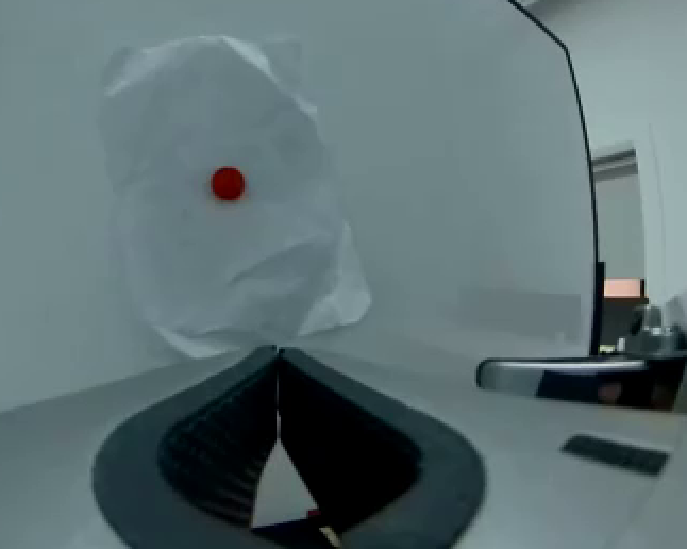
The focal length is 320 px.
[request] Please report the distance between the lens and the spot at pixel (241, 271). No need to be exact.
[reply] About 28 cm from the camera.
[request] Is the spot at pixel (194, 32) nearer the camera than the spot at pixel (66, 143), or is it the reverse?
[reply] It looks like the spot at pixel (66, 143) is nearer.
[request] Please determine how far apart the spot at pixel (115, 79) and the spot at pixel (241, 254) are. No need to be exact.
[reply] Best guess: 20 cm.
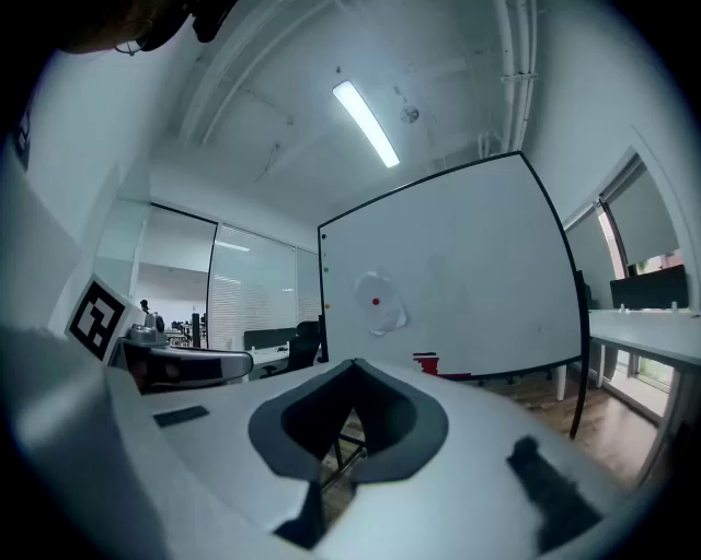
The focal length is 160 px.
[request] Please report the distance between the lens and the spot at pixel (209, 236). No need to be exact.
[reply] About 167 cm from the camera.
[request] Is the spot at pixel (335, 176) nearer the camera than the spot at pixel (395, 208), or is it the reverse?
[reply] It looks like the spot at pixel (395, 208) is nearer.
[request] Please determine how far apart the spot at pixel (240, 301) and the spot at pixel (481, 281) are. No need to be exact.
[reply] Best guess: 233 cm.
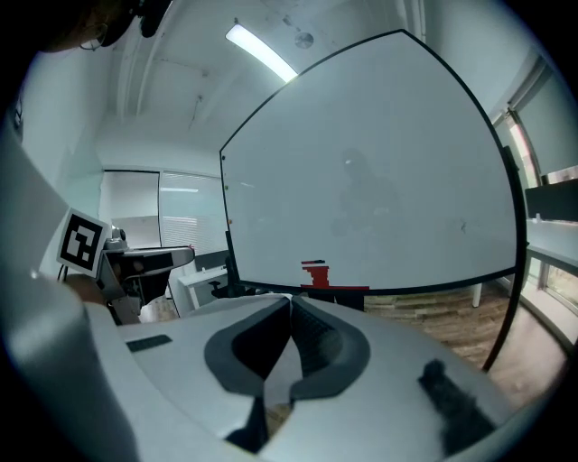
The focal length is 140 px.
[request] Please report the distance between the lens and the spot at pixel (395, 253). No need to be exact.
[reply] About 31 cm from the camera.
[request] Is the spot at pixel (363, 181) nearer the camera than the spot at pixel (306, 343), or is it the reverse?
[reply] It looks like the spot at pixel (306, 343) is nearer.
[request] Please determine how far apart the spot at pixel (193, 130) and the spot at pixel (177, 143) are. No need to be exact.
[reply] Best guess: 47 cm.
